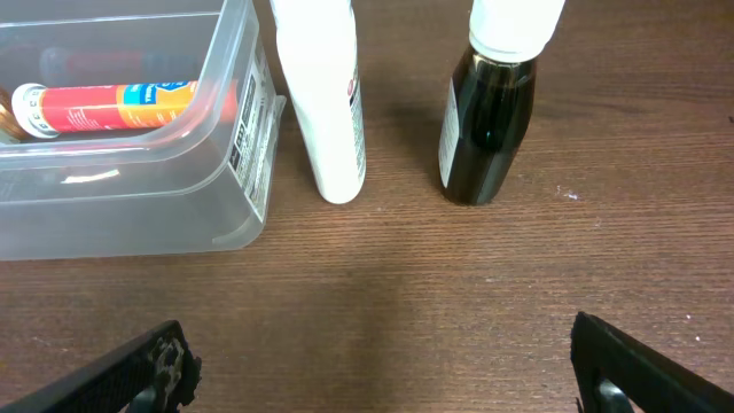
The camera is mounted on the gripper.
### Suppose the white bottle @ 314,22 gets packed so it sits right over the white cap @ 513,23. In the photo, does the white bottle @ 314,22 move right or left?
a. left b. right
b

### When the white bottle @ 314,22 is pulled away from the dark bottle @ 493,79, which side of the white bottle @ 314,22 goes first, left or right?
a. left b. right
a

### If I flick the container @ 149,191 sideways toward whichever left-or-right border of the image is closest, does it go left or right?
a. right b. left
b

